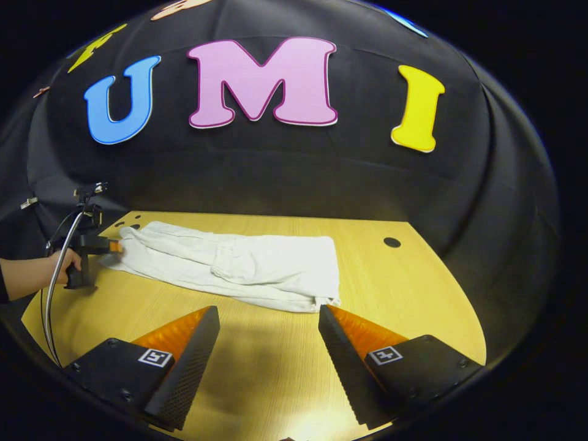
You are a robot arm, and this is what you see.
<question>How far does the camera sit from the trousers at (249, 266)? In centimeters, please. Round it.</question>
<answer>43 centimeters</answer>
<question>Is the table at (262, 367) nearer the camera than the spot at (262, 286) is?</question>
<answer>yep</answer>
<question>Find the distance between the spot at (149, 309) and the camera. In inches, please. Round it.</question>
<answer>11 inches</answer>
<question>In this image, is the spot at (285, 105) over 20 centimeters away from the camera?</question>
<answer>yep</answer>
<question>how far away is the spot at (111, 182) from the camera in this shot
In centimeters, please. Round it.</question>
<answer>50 centimeters</answer>
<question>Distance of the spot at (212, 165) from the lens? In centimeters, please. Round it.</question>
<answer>52 centimeters</answer>
